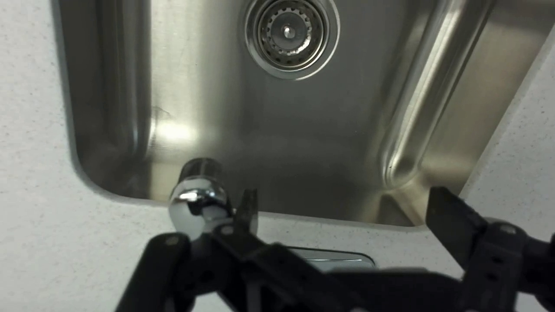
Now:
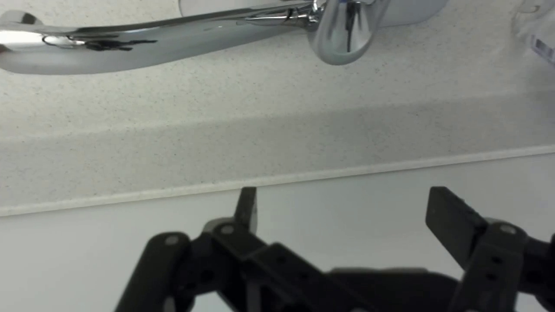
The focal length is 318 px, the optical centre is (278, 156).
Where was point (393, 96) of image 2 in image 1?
out of view
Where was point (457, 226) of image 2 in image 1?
on the gripper
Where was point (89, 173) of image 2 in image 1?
out of view
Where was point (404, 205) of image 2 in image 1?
out of view
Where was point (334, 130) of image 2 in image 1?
out of view
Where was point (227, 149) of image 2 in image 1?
out of view
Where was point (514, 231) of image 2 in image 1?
on the gripper
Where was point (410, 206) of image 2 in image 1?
out of view
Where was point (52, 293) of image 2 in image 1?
out of view
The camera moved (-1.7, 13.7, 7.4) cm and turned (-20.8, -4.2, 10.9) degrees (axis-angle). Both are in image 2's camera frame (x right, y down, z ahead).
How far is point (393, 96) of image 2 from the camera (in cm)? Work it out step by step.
In image 1: out of view, so can't triangulate
Estimated depth ≈ 40.7 cm
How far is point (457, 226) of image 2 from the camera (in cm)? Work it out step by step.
In image 1: it moves with the camera, so can't triangulate
Estimated depth ≈ 13.2 cm
